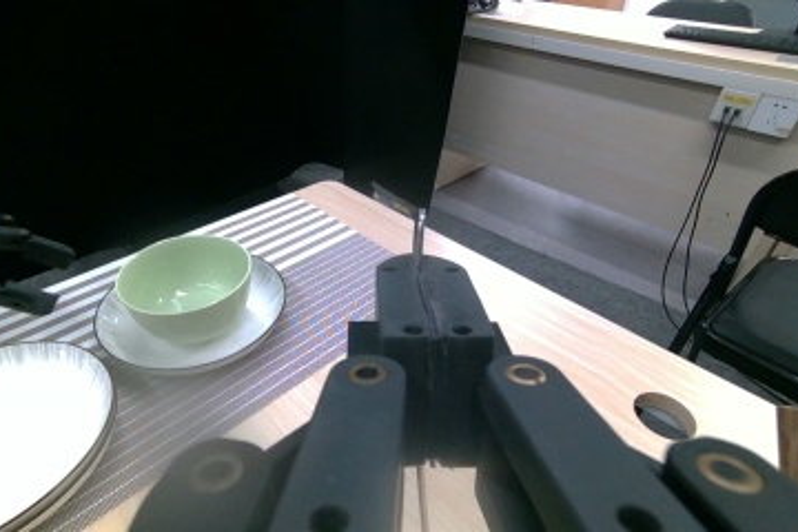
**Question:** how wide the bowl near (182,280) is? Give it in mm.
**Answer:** 121 mm.

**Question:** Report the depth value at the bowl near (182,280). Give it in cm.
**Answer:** 50.1 cm.

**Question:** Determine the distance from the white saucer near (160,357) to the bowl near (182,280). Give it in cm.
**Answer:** 8.8 cm.

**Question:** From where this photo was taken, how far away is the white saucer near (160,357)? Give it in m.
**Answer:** 0.448 m.

